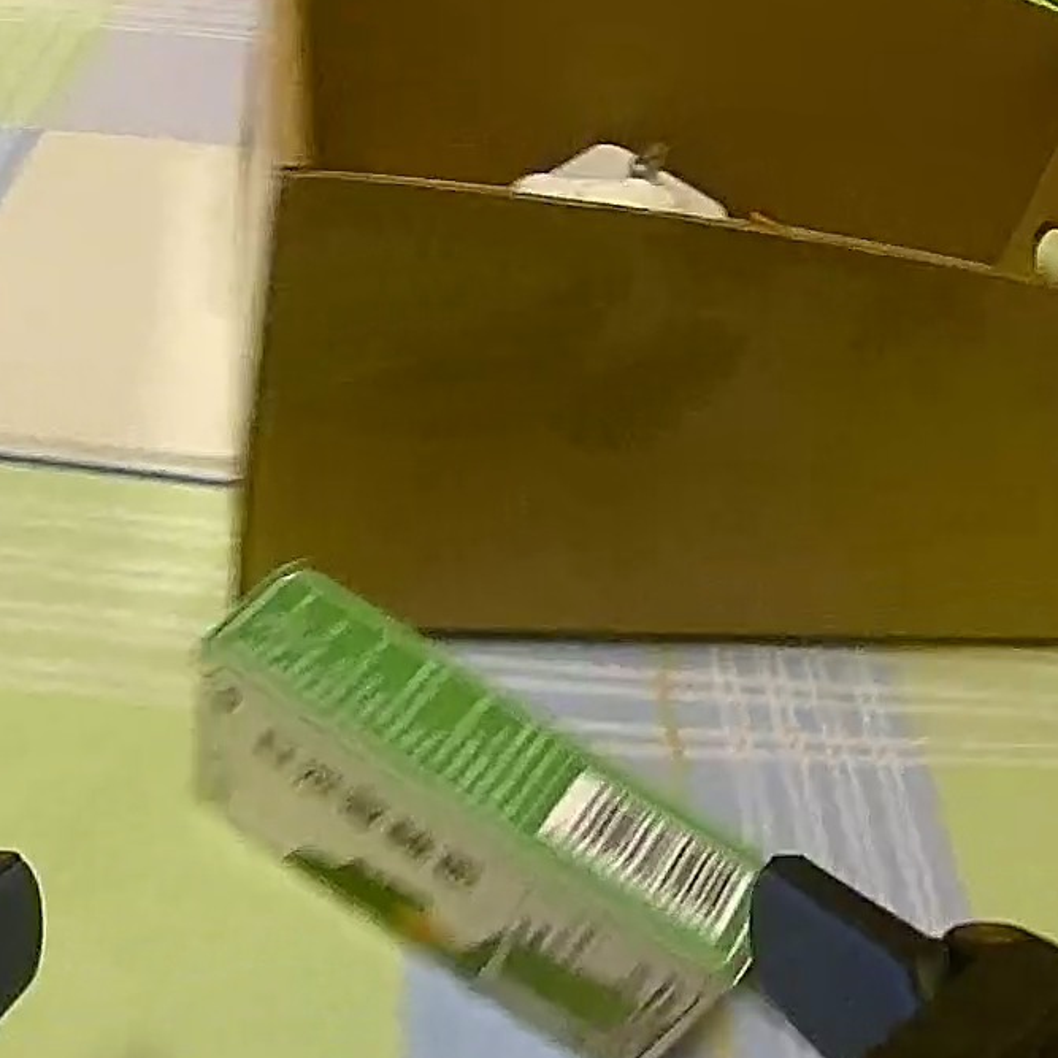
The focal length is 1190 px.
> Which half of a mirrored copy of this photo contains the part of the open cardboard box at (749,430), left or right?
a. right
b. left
b. left
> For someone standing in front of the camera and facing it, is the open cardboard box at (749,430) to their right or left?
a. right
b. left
b. left
